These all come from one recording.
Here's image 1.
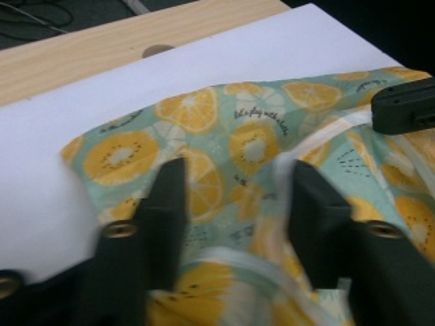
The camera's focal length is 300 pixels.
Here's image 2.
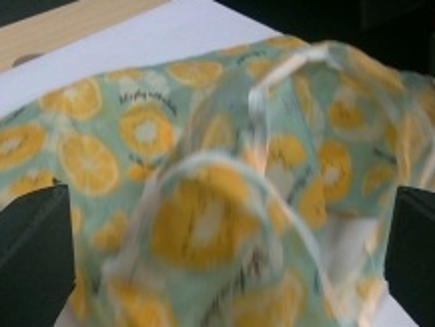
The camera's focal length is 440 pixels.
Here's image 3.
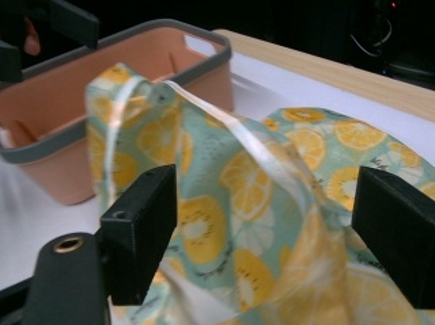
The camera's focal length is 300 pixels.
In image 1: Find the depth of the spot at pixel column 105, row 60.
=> 11.7 in
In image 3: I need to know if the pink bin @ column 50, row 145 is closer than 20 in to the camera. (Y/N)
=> Y
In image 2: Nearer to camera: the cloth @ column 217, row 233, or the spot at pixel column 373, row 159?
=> The cloth @ column 217, row 233
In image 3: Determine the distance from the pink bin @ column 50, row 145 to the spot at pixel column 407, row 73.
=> 67.0 in
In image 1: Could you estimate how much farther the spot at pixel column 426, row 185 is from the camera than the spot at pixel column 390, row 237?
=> 4.5 in
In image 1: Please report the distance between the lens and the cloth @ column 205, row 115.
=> 8.8 in
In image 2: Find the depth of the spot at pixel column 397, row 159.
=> 10.9 in
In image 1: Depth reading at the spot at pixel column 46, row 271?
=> 6.8 in
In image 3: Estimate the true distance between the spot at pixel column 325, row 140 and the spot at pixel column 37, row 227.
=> 12.2 in
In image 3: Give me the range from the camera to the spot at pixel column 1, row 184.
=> 15.1 in
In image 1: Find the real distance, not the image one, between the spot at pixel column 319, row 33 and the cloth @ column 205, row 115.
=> 9.7 in
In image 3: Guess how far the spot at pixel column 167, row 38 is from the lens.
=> 18.2 in
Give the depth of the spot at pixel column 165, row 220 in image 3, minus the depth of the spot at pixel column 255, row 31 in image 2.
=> -17.6 in
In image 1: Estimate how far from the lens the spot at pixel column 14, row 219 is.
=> 7.3 in
